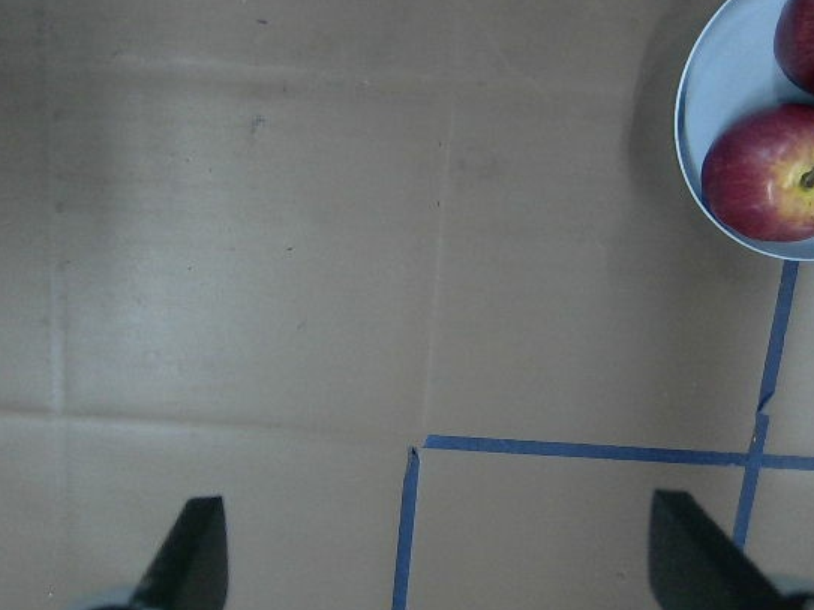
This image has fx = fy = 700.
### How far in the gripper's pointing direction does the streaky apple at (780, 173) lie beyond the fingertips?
22.8 cm from the fingertips.

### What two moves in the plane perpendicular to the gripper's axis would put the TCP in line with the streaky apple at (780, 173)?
Go 20.2 cm right and 8.3 cm up.

